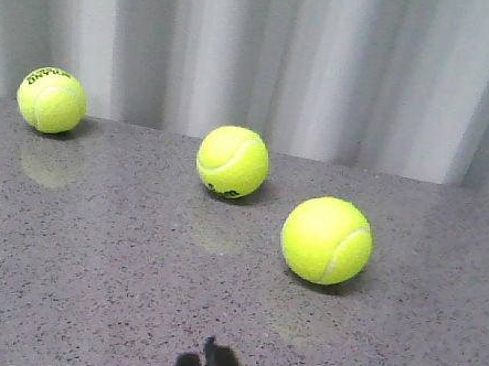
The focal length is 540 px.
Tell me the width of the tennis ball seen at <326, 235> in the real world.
66 millimetres
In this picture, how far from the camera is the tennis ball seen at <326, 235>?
391 millimetres
